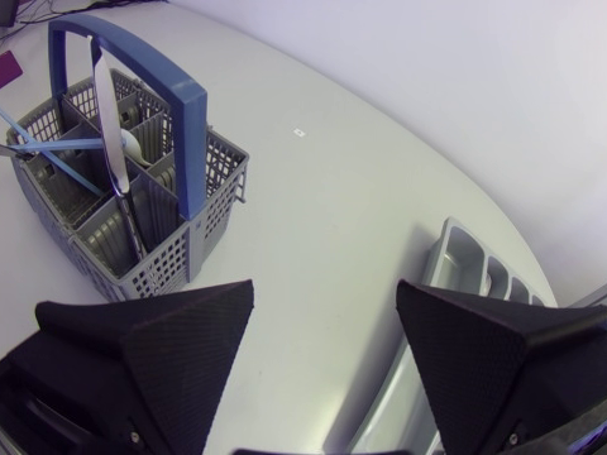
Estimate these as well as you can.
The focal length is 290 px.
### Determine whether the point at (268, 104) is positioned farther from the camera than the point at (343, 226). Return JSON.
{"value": true}

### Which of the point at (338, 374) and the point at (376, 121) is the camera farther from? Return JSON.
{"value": "point at (376, 121)"}

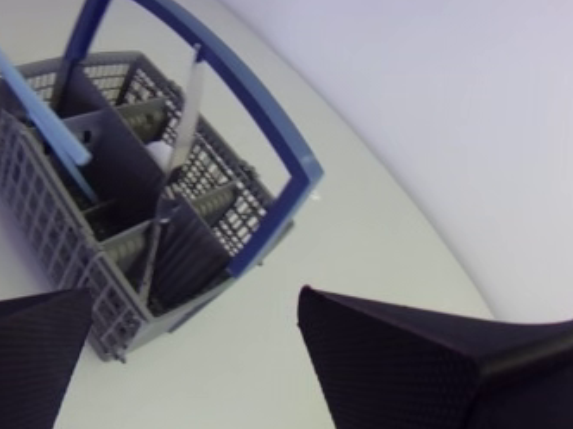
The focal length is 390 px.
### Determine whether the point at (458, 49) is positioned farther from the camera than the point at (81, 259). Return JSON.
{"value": true}

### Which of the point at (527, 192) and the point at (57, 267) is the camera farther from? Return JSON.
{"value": "point at (527, 192)"}

